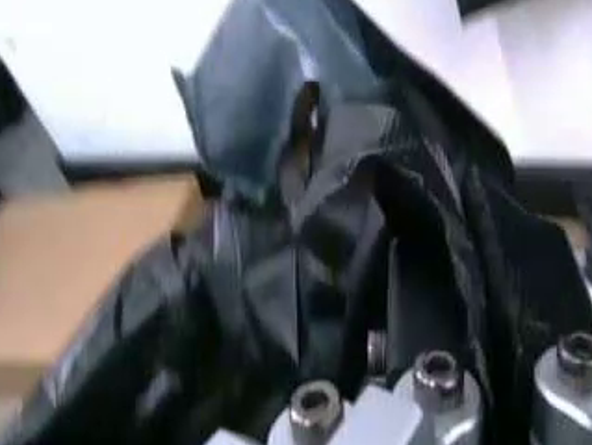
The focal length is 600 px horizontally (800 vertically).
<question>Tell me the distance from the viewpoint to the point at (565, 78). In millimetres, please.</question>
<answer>450 millimetres</answer>
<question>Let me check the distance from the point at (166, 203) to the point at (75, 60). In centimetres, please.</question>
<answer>16.0 centimetres</answer>
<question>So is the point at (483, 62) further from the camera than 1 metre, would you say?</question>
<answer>nope</answer>
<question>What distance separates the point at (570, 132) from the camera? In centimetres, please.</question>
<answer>47.3 centimetres</answer>
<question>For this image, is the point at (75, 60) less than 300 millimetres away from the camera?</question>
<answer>nope</answer>
